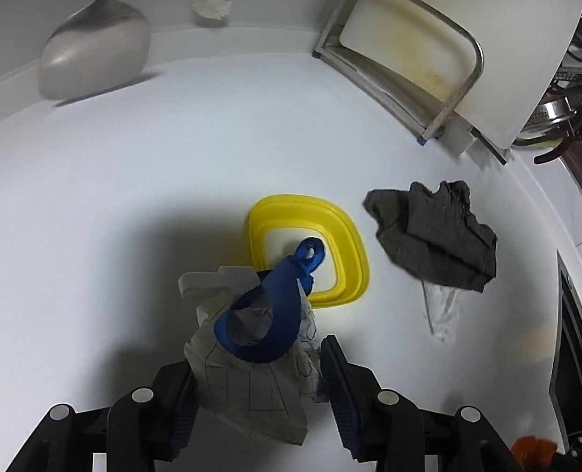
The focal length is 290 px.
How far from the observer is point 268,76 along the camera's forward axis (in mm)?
298

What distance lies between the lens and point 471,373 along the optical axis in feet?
0.60

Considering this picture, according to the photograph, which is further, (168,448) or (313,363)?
(313,363)

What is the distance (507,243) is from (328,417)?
35.8cm

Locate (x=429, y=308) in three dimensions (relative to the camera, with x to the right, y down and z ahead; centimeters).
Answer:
(10.6, 5.1, 19.6)

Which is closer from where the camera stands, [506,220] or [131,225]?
[131,225]

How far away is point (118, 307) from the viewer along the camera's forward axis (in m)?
0.12

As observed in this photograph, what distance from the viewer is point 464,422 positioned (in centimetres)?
5.8

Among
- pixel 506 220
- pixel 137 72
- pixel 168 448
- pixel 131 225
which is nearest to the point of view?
pixel 168 448

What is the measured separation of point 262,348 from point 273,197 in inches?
4.62

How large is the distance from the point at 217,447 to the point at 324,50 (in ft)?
1.56

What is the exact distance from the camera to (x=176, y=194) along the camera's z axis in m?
0.17

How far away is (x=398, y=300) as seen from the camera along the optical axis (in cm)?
18.9

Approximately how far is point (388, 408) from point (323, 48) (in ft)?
1.50

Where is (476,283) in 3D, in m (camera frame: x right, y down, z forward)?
(0.146, 0.032, 0.190)

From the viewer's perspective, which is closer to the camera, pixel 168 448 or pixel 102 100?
pixel 168 448

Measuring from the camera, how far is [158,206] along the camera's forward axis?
0.16m

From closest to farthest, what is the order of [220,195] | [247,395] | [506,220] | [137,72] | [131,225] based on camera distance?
[247,395]
[131,225]
[220,195]
[137,72]
[506,220]

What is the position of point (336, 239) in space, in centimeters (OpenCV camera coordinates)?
(3.0, 0.2, 19.1)

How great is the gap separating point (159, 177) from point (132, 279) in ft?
0.24

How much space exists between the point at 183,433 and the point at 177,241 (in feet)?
0.35

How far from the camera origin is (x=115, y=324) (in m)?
0.12

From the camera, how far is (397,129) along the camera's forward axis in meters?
0.34
